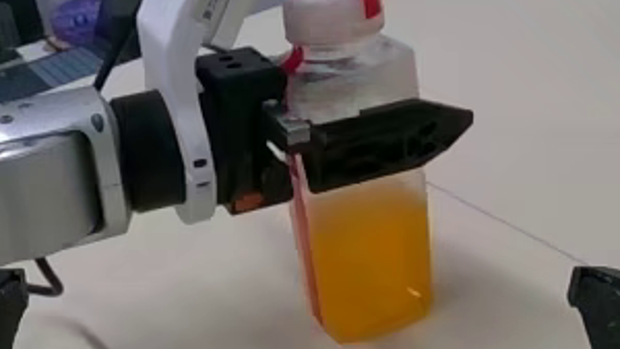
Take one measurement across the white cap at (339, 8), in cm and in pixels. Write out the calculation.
Real size ≈ 3.7 cm
Edges: (283, 13), (382, 5)
Apparent size = √((382 - 283)² + (13 - 5)²) = 99 px
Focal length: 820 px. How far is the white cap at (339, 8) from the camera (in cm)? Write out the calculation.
Depth = focal length · real size / apparent size = 820 · 3.7 / 99 = 30.6 cm
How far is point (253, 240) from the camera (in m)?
0.451
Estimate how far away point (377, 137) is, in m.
0.295
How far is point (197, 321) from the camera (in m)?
0.398
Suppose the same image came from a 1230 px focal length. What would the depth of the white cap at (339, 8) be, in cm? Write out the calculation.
Depth = focal length · real size / apparent size = 1230 · 3.7 / 99 = 46.0 cm
